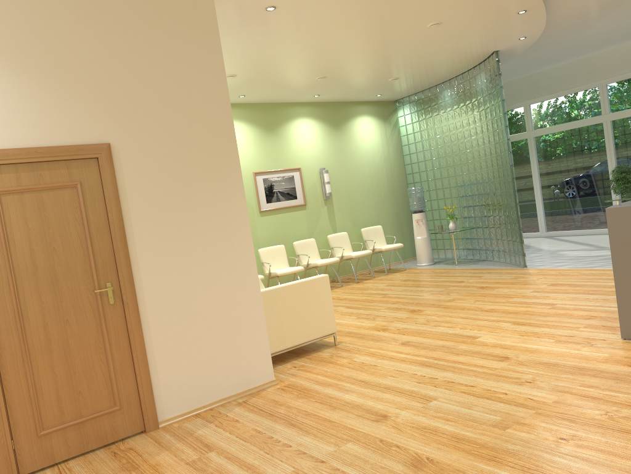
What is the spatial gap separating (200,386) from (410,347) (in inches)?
78.6

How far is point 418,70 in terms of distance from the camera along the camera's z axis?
8.80 meters

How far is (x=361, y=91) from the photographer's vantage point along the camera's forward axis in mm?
9796

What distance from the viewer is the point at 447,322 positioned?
19.3 feet

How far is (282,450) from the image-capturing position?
3.36m

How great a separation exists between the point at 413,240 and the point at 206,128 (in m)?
7.79

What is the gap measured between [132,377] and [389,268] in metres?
7.47

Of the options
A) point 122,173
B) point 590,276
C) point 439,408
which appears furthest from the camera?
point 590,276

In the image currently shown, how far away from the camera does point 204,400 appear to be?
14.0 ft

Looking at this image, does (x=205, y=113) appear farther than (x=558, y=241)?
No

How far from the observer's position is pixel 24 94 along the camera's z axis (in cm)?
363

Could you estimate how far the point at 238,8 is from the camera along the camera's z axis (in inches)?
199

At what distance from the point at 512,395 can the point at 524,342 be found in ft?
3.96

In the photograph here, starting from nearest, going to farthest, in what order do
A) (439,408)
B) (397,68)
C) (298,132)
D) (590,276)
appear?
(439,408) < (590,276) < (397,68) < (298,132)

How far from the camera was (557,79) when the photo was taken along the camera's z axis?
11157mm

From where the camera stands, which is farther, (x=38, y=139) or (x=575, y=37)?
(x=575, y=37)

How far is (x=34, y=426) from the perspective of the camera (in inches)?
141

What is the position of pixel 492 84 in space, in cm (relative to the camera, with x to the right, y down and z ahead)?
(281, -242, 867)

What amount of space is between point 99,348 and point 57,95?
1.77 meters

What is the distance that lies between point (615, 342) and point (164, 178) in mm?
3805

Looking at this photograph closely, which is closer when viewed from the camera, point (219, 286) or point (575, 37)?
point (219, 286)

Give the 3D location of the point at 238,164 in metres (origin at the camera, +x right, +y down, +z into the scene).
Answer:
(-0.64, -0.60, 4.54)

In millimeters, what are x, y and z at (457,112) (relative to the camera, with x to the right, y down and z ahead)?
(2587, -2262, 9954)
